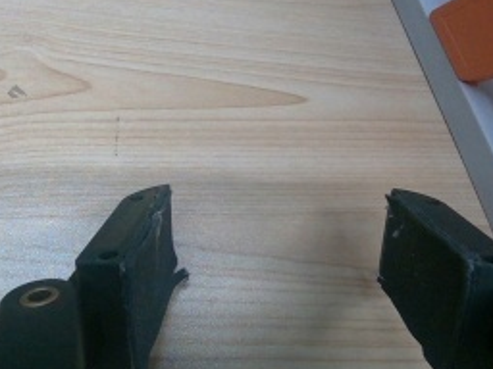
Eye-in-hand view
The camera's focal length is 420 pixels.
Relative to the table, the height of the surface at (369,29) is 0 millimetres.
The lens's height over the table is 103 millimetres.
